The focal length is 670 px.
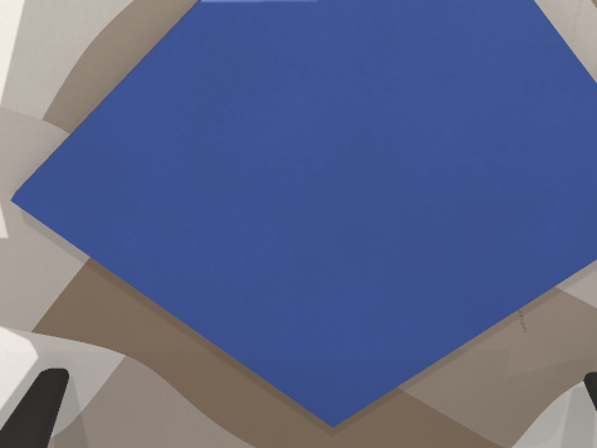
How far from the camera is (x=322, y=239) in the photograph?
0.111m

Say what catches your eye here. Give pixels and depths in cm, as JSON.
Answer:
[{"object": "tile", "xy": [352, 155], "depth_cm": 10.2}]

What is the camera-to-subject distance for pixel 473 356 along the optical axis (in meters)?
0.131

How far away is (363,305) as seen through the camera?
11.9 centimetres

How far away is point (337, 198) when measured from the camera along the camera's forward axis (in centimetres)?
10.6
